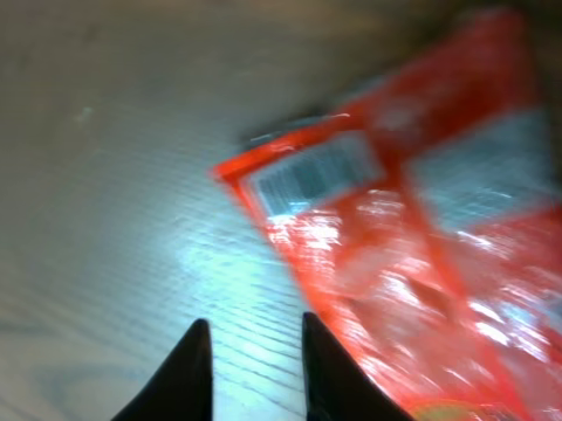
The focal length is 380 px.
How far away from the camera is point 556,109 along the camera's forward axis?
0.467 ft

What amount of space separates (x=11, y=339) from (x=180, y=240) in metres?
0.133

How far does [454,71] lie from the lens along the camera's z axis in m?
0.141

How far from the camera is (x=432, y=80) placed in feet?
0.468

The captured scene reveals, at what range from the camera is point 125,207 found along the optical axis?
176 millimetres

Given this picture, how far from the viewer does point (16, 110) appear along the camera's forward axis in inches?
6.69

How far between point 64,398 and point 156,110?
0.183 metres

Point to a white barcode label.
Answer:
[312,174]

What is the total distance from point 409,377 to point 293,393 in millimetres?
59

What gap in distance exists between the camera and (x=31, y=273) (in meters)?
0.195

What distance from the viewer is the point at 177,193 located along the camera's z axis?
0.560 feet

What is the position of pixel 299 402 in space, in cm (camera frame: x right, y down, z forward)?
(0.9, 9.7, 19.2)

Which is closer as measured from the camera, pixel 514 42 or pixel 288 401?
pixel 514 42

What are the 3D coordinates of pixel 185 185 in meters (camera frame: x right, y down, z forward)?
(-0.043, -0.011, 0.169)

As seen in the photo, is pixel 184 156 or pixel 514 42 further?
pixel 184 156

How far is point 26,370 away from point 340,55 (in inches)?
9.63

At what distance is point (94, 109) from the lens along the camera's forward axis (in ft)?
0.541

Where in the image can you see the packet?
[438, 247]

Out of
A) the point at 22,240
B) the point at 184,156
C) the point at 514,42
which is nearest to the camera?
the point at 514,42
